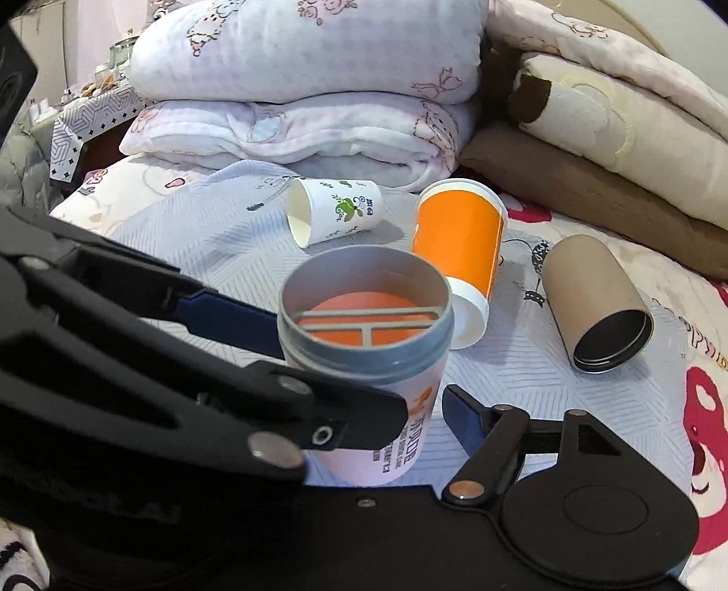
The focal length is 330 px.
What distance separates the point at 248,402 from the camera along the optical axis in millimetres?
58

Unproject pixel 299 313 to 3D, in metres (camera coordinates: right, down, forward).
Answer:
(-0.019, -0.001, 0.099)

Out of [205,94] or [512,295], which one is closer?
[512,295]

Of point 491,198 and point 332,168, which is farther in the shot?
point 332,168

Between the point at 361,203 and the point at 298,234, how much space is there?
73 millimetres

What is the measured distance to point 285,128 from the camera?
42.9cm

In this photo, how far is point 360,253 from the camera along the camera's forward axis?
0.110 metres

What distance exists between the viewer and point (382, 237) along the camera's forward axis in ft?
1.112

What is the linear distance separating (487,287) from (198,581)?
0.222 metres

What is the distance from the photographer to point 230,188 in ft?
1.377

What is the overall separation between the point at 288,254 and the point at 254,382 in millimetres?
271

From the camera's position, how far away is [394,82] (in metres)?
0.367

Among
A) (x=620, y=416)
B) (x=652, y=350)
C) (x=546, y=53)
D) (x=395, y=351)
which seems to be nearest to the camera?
(x=395, y=351)

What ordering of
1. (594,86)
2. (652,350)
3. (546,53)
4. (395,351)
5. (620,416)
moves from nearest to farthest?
1. (395,351)
2. (620,416)
3. (652,350)
4. (594,86)
5. (546,53)

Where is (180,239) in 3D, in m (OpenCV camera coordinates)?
(-0.204, -0.086, 0.331)

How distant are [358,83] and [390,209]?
0.192 m

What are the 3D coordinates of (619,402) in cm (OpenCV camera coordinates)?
(20.2, 6.8, 20.7)

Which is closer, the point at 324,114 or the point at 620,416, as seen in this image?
the point at 620,416

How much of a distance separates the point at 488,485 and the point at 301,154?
18.74 inches

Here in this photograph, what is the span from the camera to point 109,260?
0.088 m

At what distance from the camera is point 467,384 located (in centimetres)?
22.1

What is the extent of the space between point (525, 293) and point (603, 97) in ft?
1.121

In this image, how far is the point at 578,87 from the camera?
0.319 metres
